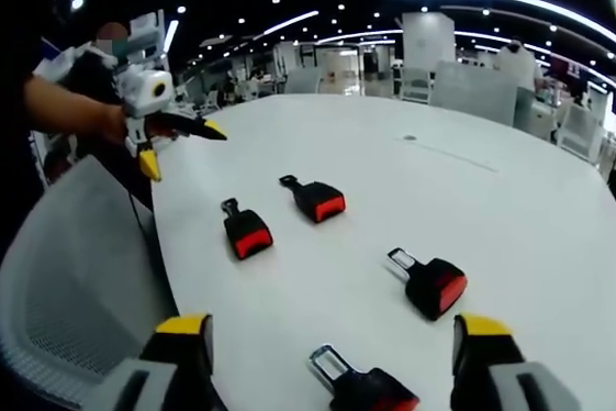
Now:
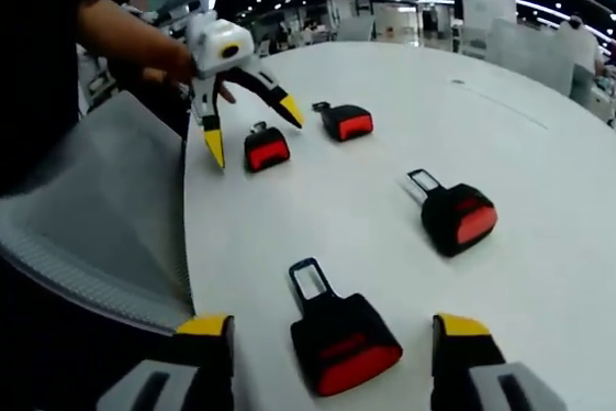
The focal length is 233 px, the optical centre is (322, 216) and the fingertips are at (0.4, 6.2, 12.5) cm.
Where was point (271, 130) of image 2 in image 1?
[248, 213]
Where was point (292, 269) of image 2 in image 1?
[312, 358]
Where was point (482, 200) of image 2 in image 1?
[455, 271]
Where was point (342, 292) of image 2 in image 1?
[362, 369]
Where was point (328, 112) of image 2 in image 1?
[300, 191]
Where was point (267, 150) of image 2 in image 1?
[251, 238]
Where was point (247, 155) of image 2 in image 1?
[232, 242]
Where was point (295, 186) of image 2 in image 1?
[286, 273]
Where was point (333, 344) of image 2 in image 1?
[371, 409]
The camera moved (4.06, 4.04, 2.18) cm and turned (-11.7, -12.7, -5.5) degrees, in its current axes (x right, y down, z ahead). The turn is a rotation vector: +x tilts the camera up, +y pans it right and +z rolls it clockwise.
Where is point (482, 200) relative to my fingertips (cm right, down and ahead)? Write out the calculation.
Same point in image 1: (455, 271)
Lens distortion: too large to triangulate
Depth by eye ≈ 14.1 cm
Right of the camera ≈ 11.8 cm
Down from the camera ≈ -1.1 cm
From the fingertips = (right, down, depth) - fingertips = (11.8, -1.1, 14.1) - (0.4, 6.2, 12.5) = (11.4, -7.3, 1.6) cm
Would closing now pinch that exact spot? no
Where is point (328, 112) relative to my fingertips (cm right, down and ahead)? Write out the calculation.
Same point in image 1: (300, 191)
Lens distortion: small
Corrected for the turn = (300, 191) rotated by (11.7, 12.7, 5.5) degrees = (357, 141)
Shift in x = 357 - 328 = 29 px
Pixels from centre = 357 - 322 = 35 px
Depth = (focal length * move right - pixels from centre * move ahead) / shift = (233 * 4.06 - 35 * 2.18) / 29 = (945.98 - 76.3) / 29 = 869.68 / 29 = 30.0 cm
Right of the camera ≈ 0.9 cm
Down from the camera ≈ -14.4 cm
From the fingertips = (right, down, depth) - fingertips = (0.9, -14.4, 30.0) - (0.4, 6.2, 12.5) = (0.5, -20.6, 17.5) cm
Would closing now pinch that exact spot? no
